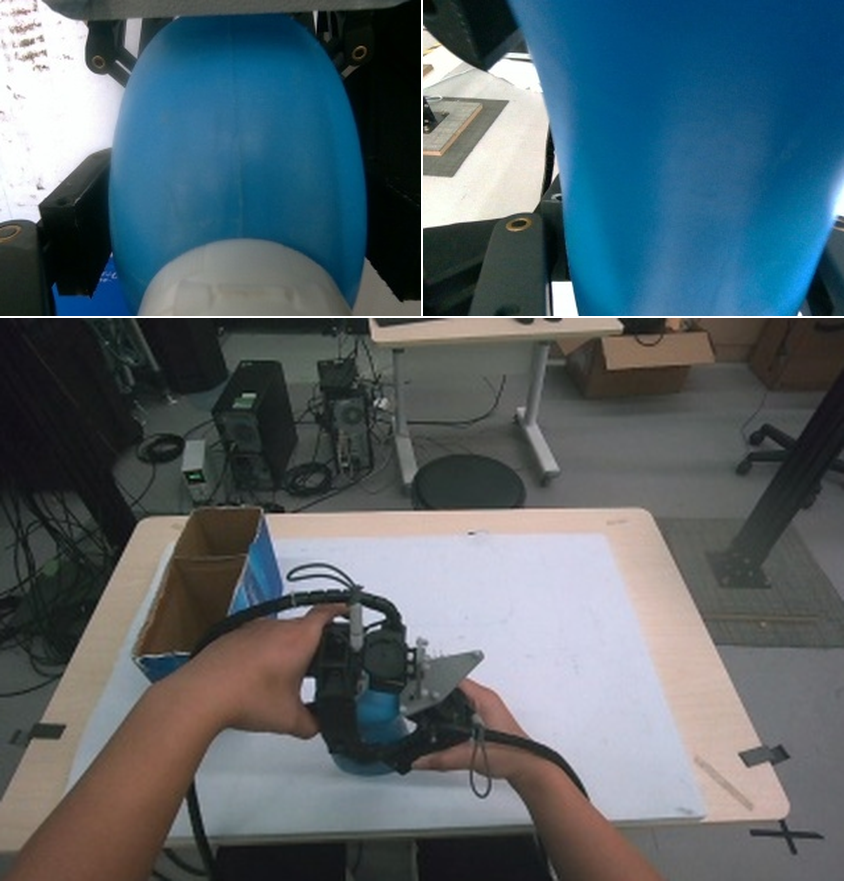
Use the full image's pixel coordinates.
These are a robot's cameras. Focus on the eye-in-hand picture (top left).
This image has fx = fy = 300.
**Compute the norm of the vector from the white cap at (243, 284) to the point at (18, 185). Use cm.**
31.7 centimeters

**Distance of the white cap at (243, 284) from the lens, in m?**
0.050 meters

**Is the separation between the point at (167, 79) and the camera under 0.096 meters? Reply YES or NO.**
YES

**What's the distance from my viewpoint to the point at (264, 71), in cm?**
6.5 centimeters

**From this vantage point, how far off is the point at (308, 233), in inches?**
2.5 inches

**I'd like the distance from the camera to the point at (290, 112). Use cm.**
6.4 centimeters

